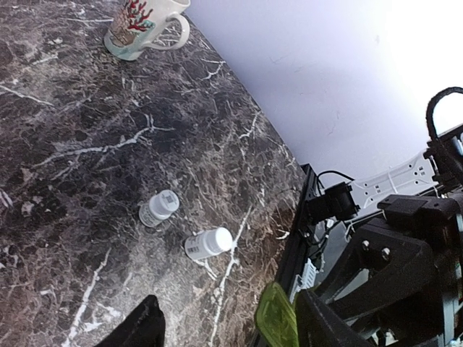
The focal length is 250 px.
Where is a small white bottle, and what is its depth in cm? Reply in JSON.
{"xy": [163, 204], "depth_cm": 25.6}
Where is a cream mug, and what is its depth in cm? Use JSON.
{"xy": [142, 19], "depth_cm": 30.0}
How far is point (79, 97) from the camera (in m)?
0.280
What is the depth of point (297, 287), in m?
0.450
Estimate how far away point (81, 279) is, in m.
0.201
